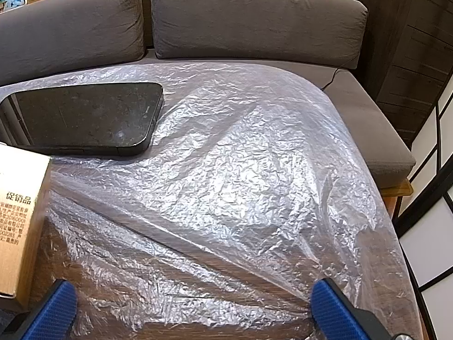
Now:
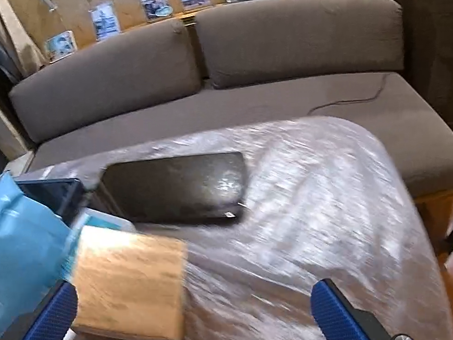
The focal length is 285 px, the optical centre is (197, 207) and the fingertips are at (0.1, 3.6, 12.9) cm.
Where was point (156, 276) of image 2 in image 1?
[0, 198]
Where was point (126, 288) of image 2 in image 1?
out of view
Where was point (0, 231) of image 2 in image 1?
out of view
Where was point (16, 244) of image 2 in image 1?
out of view
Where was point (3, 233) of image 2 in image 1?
out of view
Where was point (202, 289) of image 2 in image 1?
[79, 235]
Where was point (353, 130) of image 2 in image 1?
[298, 82]
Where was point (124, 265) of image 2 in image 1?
out of view
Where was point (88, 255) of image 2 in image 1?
out of view
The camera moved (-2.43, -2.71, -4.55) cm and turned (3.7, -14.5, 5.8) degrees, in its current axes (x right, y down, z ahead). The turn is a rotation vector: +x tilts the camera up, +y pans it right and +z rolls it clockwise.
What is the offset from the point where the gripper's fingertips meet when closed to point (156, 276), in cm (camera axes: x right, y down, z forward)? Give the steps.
Match in image 1: (0, 198)
Lens distortion: too large to triangulate
Depth ≈ 14.0 cm
Right of the camera = (x - centre x) * depth / focal length = (156 - 197) * 14.0 / 285 = -2.0 cm
Down from the camera = (y - centre y) * depth / focal length = (276 - 207) * 14.0 / 285 = 3.4 cm
Offset = (right, down, depth) - fingertips = (-2.0, 3.4, 14.0) - (0.1, 3.6, 12.9) = (-2.1, -0.2, 1.1) cm
Would closing now pinch that exact spot? maybe
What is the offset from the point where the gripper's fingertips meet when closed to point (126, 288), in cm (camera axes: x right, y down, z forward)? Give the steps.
Match in image 1: out of view, so can't triangulate
Depth ≈ 13.4 cm
Right of the camera ≈ -3.5 cm
Down from the camera ≈ 4.0 cm
Offset = (right, down, depth) - fingertips = (-3.5, 4.0, 13.4) - (0.1, 3.6, 12.9) = (-3.6, 0.4, 0.5) cm
Would closing now pinch that exact spot? maybe
